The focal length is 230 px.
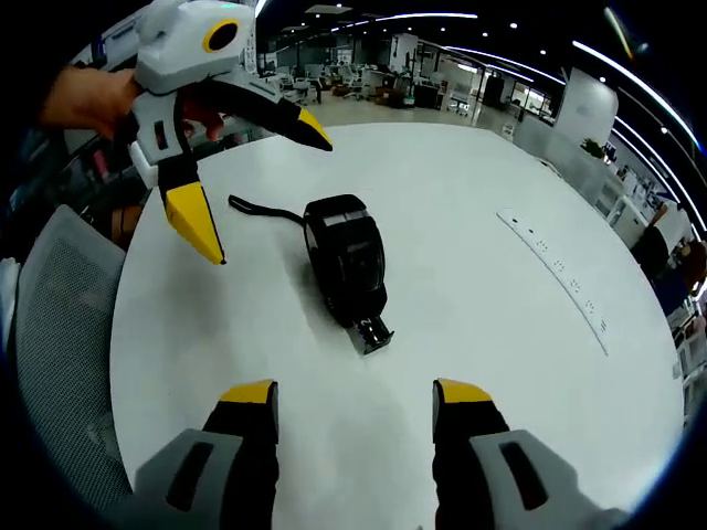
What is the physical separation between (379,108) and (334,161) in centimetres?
419.5

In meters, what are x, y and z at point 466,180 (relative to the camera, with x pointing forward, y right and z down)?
(0.384, 0.206, -0.174)

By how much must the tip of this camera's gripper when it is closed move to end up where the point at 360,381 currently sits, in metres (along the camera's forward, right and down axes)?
(0.042, -0.002, 0.023)

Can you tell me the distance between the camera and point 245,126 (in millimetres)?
752

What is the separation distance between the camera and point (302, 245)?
0.828 ft

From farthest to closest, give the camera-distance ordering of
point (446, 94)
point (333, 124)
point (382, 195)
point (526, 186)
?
point (446, 94)
point (333, 124)
point (526, 186)
point (382, 195)

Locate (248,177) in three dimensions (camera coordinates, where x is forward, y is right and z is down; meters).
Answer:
(0.349, -0.189, -0.165)

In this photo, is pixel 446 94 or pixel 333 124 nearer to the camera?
pixel 333 124

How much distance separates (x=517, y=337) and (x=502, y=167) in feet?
1.57

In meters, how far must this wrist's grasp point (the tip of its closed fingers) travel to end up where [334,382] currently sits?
0.05

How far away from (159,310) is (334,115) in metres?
3.79

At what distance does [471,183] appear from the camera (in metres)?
0.38

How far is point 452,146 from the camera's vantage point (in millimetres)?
503

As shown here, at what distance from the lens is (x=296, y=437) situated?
0.14 metres

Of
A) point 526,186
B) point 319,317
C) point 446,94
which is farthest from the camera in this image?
point 446,94

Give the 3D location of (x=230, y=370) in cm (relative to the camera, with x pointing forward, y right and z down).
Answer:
(16.2, -10.6, 8.2)

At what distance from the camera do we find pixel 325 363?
17.5 cm

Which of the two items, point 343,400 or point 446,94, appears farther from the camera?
point 446,94

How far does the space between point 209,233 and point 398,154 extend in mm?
420

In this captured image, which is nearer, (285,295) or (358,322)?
(358,322)

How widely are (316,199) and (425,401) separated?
0.28 m

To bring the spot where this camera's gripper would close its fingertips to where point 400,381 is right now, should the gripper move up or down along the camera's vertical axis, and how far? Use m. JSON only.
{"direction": "down", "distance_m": 0.025}

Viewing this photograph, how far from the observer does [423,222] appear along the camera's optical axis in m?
0.29

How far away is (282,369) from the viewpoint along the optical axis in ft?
0.55

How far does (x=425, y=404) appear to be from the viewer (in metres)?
0.16

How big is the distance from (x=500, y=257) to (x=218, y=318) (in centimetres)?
33.1

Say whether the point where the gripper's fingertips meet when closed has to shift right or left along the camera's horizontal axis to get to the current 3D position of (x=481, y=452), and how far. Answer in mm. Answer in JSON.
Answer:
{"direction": "right", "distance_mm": 32}
